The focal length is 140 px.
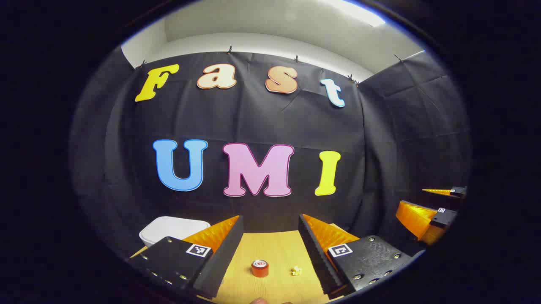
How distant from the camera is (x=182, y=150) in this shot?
0.596 m

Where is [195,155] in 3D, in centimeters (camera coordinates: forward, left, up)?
(61.2, 37.7, -0.9)

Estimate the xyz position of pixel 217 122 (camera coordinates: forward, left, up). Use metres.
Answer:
(0.644, 0.269, 0.187)

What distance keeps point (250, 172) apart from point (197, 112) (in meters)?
0.462

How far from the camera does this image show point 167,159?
0.570 meters

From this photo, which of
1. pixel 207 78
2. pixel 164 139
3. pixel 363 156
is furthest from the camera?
pixel 363 156

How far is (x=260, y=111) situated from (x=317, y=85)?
44.5 cm

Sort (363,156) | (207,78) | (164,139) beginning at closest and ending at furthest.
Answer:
(164,139)
(207,78)
(363,156)

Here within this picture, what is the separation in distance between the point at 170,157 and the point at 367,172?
3.944ft

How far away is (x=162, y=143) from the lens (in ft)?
1.833

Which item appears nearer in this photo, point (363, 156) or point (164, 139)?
point (164, 139)

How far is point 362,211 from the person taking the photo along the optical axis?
0.717 metres

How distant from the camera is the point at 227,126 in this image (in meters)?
0.653

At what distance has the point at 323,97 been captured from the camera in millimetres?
737

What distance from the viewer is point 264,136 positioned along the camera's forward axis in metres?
0.674

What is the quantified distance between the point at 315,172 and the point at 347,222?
0.552m

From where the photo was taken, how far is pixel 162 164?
56.3cm

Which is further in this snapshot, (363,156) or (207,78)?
(363,156)

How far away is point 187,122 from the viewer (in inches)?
23.74

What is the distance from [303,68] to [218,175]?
37.08 inches

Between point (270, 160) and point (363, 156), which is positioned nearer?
point (270, 160)

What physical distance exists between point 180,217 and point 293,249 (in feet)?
2.248

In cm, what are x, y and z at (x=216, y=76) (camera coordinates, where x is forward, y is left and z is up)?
(65.0, 32.5, 53.5)
